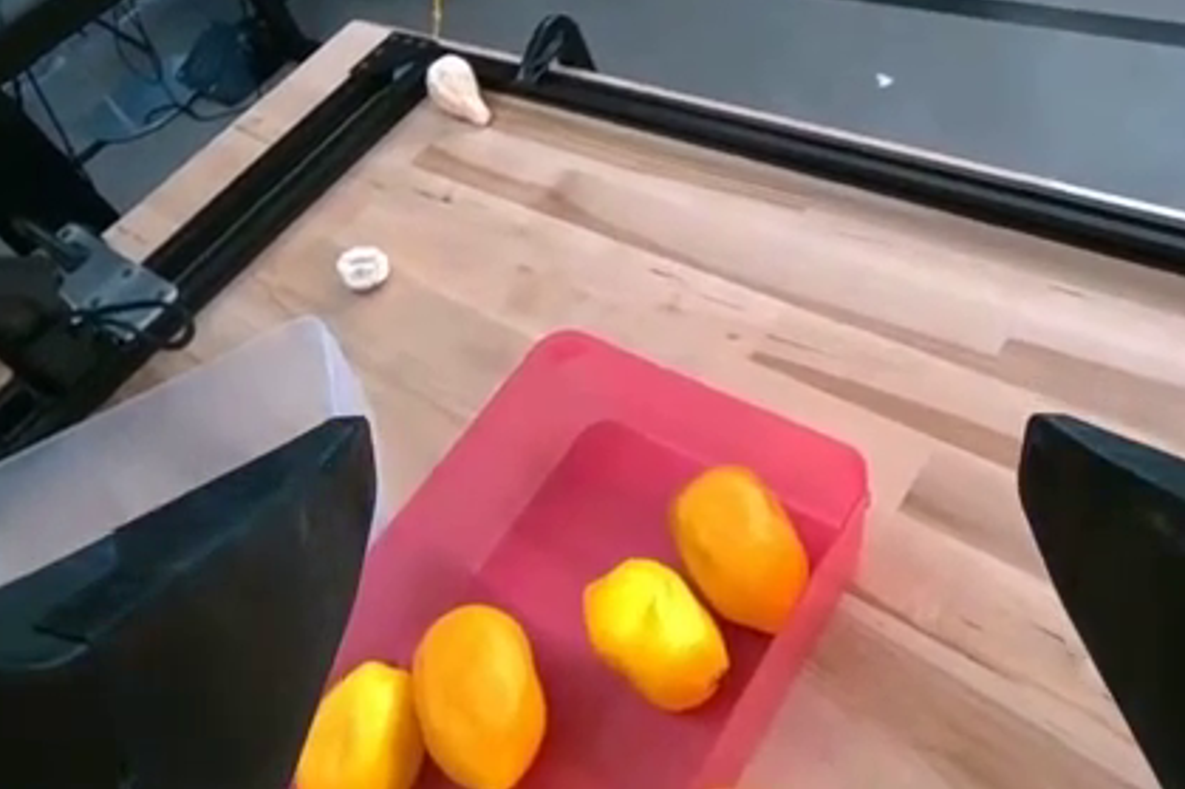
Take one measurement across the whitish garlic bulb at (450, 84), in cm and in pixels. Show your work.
Actual size ≈ 5.6 cm
Edges: (438, 59), (470, 123)
Apparent size = √((470 - 438)² + (123 - 59)²) = 72 px
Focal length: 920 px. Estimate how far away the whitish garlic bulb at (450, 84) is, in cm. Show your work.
Distance from the camera = focal length · actual size / apparent size = 920 · 5.6 / 72 = 71.6 cm
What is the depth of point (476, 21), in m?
2.798
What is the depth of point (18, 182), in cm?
89.3
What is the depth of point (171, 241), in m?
0.727
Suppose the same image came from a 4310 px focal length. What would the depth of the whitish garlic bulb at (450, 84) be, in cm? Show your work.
Distance from the camera = focal length · actual size / apparent size = 4310 · 5.6 / 72 = 335.2 cm
